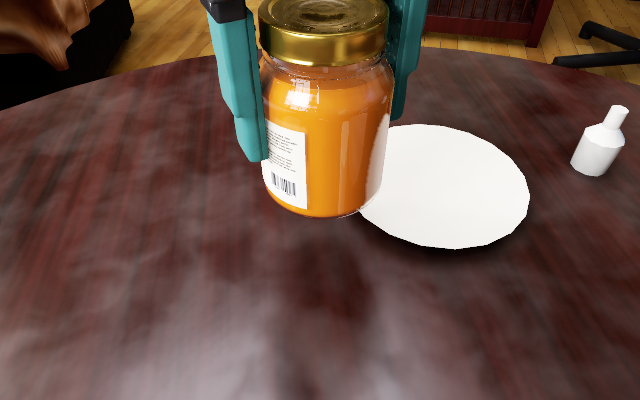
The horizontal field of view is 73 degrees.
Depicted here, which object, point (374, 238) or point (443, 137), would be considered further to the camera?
point (443, 137)

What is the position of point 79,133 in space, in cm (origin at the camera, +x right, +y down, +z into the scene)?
(-22.1, -6.1, 39.5)

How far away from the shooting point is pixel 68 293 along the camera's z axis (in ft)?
0.901

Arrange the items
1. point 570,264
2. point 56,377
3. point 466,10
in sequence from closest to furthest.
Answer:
point 56,377
point 570,264
point 466,10

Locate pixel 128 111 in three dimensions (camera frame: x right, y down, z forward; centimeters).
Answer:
(-18.7, -8.6, 42.0)

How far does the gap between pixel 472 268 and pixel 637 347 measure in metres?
0.098

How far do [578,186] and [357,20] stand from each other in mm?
256

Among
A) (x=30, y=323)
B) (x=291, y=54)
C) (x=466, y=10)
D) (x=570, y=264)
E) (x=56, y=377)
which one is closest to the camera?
(x=291, y=54)

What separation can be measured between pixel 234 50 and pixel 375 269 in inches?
6.72

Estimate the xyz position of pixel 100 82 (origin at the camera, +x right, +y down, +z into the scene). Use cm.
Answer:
(-23.4, -12.5, 45.9)

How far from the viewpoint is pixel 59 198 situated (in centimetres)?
33.5

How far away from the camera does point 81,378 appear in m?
0.236

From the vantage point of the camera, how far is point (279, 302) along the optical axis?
0.885 ft

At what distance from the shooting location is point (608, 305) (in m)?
0.268

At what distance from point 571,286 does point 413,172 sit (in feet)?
0.430

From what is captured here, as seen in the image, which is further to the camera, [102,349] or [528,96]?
[528,96]

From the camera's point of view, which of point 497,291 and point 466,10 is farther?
point 466,10

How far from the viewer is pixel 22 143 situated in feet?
1.263

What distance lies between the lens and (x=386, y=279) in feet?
0.924

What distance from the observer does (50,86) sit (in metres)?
1.069

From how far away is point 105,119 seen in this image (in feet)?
1.348

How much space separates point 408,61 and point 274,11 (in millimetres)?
73

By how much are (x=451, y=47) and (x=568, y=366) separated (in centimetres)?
146.0
